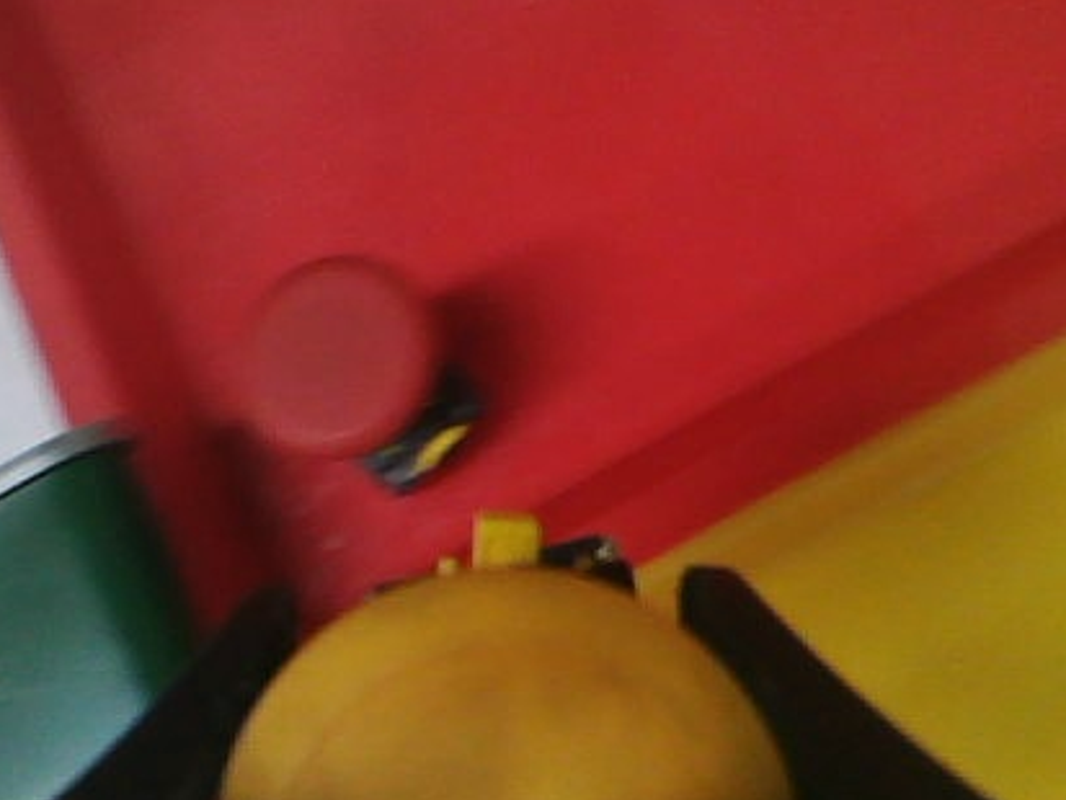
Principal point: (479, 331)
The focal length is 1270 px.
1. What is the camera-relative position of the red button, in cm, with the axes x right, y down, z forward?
(-2.5, 0.5, 23.4)
